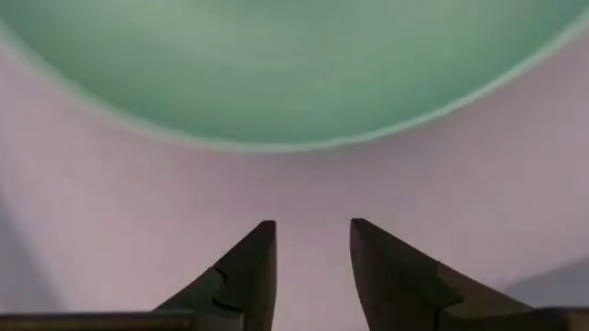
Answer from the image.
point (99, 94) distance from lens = 0.131 m
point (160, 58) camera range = 0.137 m
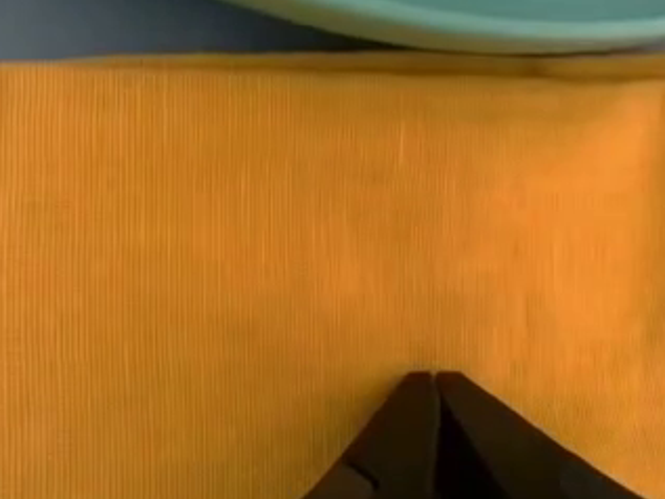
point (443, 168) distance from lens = 0.112 m
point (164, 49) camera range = 0.104 m
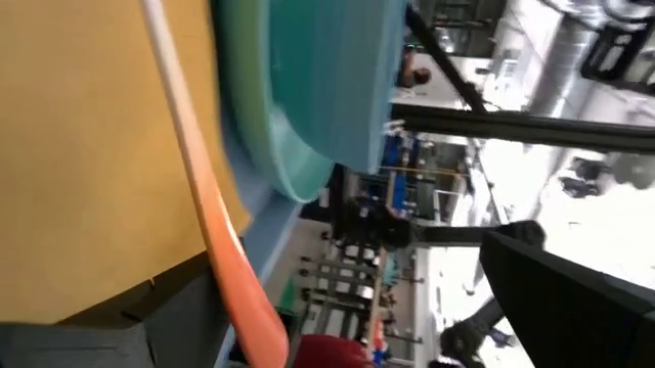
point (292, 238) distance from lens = 3.723 m
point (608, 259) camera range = 3.071 m
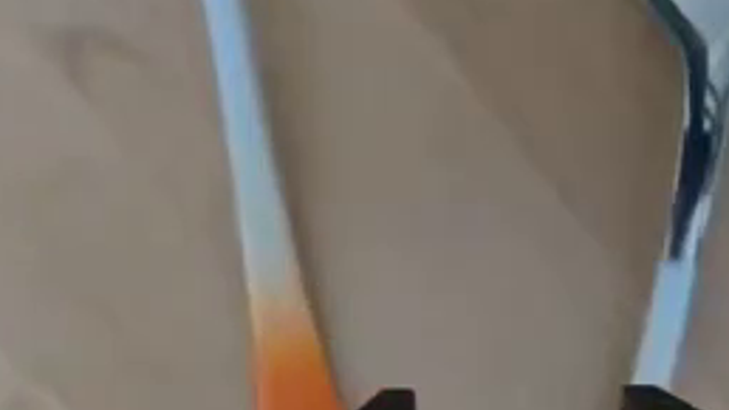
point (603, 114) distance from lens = 0.131 m
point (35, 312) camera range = 0.165 m
